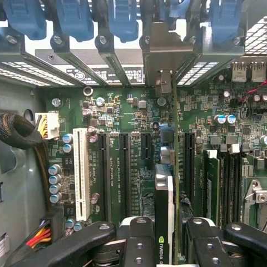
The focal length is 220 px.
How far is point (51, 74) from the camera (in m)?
0.15
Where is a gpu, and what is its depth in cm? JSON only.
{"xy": [165, 223], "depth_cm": 12.7}
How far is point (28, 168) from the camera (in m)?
0.19
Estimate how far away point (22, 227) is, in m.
0.18
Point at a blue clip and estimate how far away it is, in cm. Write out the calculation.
Pixel: (124, 19)
Edge pixels: (109, 21), (136, 20)
Size in the image = √((136 - 109)² + (21 - 20)²) = 27 px
Actual size ≈ 1.1 cm
Distance = focal length · actual size / size in the image = 220 · 1.1 / 27 = 9.0 cm
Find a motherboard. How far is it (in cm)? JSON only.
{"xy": [127, 112], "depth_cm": 20.9}
